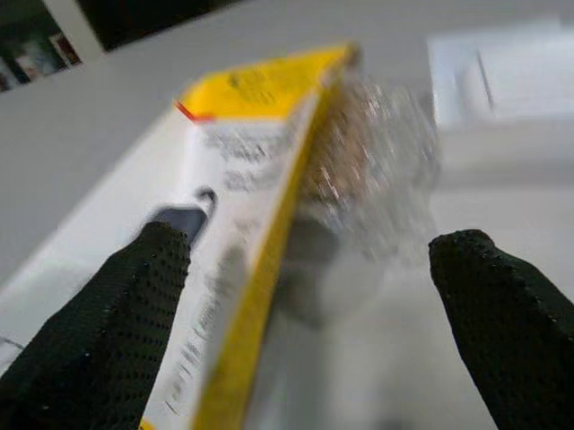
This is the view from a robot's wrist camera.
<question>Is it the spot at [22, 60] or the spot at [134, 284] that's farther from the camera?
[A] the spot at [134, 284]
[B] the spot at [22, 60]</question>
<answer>[B] the spot at [22, 60]</answer>
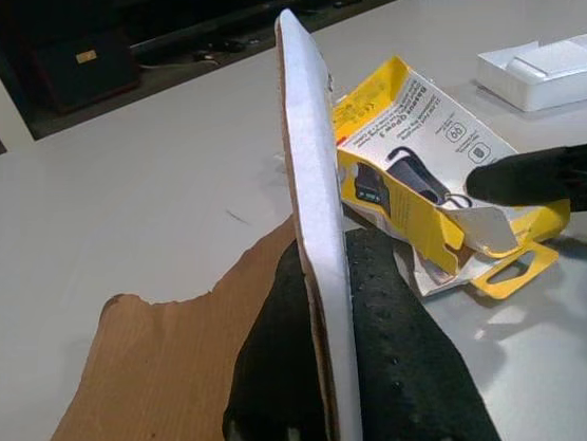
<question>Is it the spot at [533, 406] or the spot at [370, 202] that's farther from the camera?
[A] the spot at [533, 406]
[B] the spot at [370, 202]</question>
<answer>[B] the spot at [370, 202]</answer>
